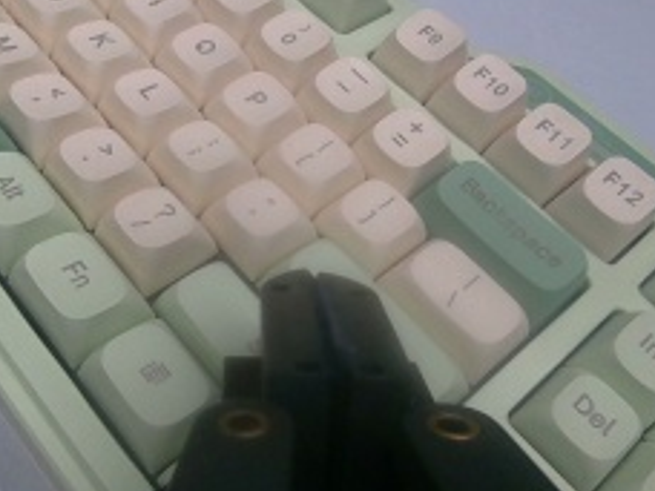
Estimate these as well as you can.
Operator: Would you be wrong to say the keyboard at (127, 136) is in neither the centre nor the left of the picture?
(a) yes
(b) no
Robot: a
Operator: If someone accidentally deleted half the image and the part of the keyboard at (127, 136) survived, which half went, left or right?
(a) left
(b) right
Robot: b
